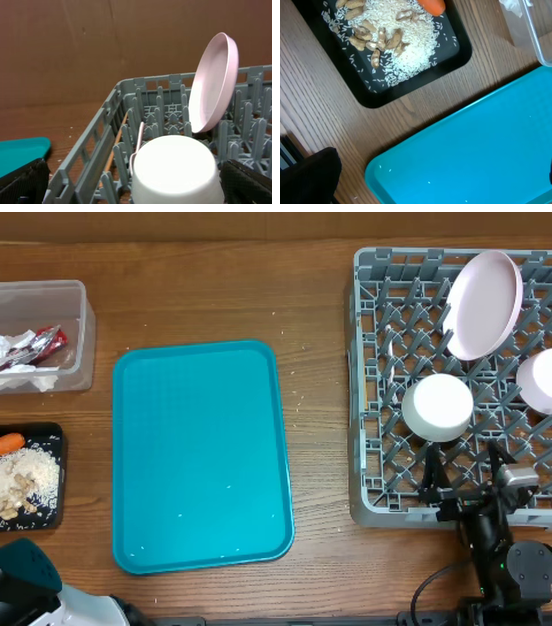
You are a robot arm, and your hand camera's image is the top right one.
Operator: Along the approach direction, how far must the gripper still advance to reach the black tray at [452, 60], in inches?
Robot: 10.7 inches
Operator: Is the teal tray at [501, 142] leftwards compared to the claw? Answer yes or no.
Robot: no
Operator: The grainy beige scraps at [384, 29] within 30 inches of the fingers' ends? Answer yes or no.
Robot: yes
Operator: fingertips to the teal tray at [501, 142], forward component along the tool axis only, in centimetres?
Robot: 26.4 centimetres
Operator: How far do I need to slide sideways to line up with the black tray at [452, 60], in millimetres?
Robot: right 10 millimetres
